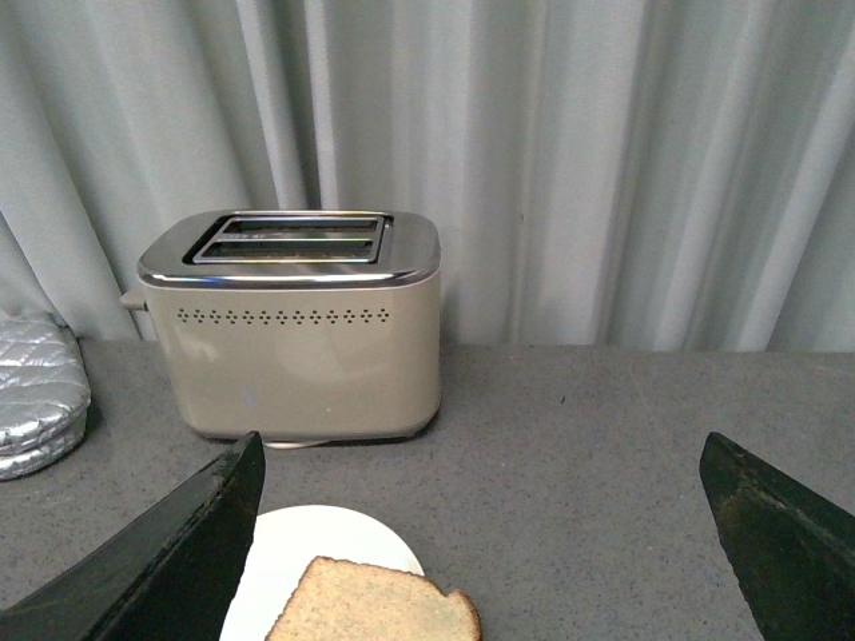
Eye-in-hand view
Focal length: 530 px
Determine whether the toaster is narrower than 440 mm.
Yes.
Not the pixel distance, the real one: how far is the toaster located at (293,335) from the bread located at (381,608)? [mm]
Roughly 210 mm.
